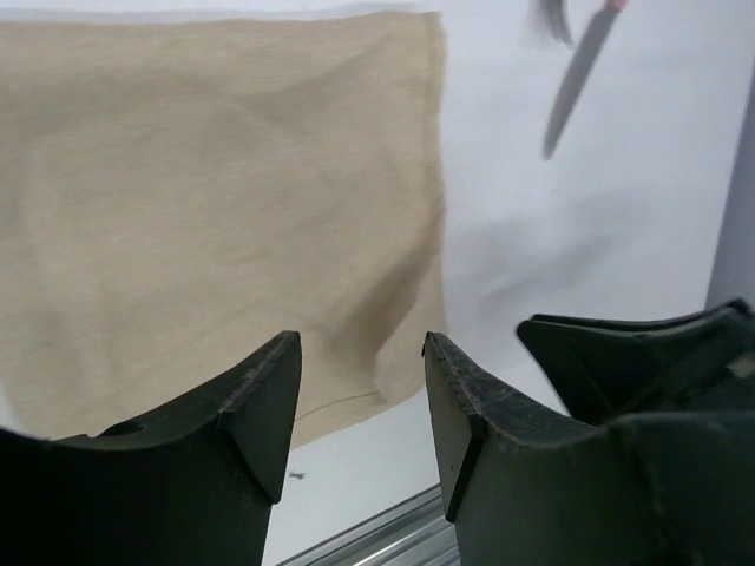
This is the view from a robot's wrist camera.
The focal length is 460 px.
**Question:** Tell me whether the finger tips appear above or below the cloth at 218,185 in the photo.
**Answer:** below

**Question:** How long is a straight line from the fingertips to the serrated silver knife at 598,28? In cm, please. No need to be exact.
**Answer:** 34 cm

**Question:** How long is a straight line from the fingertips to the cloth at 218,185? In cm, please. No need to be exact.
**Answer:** 14 cm

